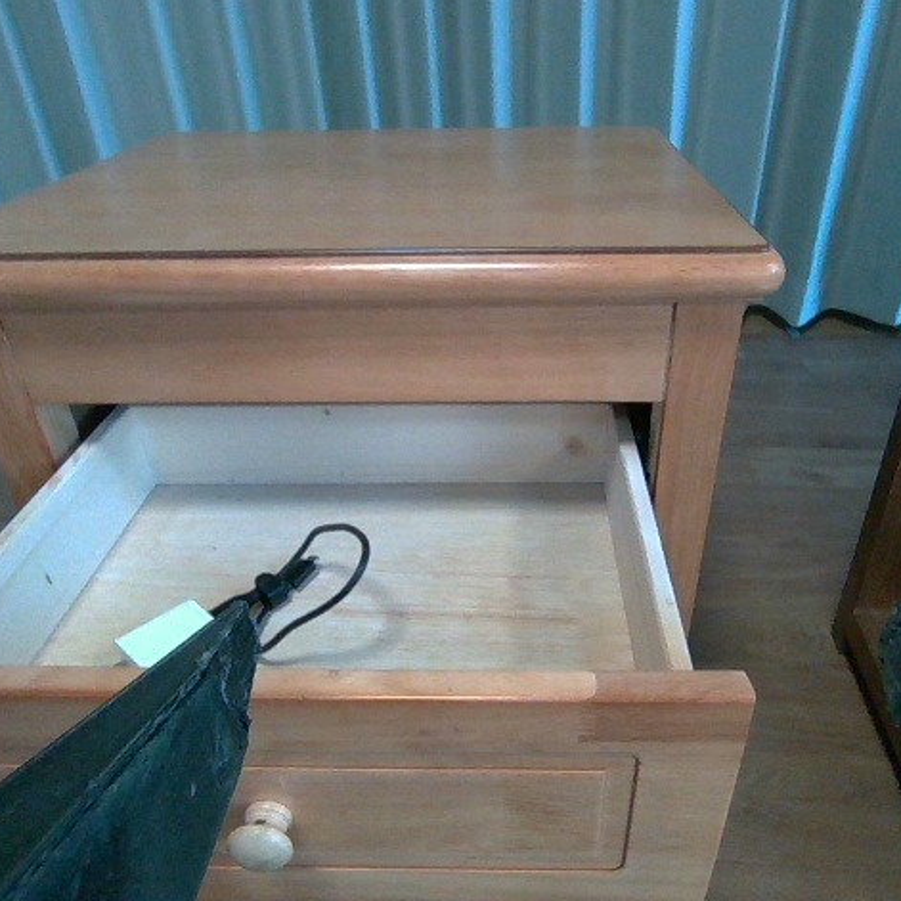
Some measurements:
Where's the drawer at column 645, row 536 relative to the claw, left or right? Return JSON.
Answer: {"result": "right"}
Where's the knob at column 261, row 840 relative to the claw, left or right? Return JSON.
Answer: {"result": "left"}
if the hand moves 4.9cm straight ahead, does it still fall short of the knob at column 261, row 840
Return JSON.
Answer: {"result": true}
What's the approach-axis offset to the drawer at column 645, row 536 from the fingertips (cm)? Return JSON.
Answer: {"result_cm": 24.8}
